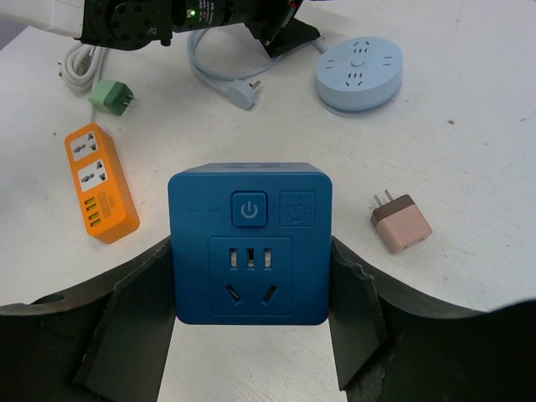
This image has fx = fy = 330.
Moving the center of a region of interest from the dark blue cube adapter plug at (252,222) over to the green plug at (110,96), is the horizontal move to the right or left?
=> left
If the dark blue cube adapter plug at (252,222) were pushed toward the left edge of the photo, would it get horizontally farther from the green plug at (110,96)?
=> no
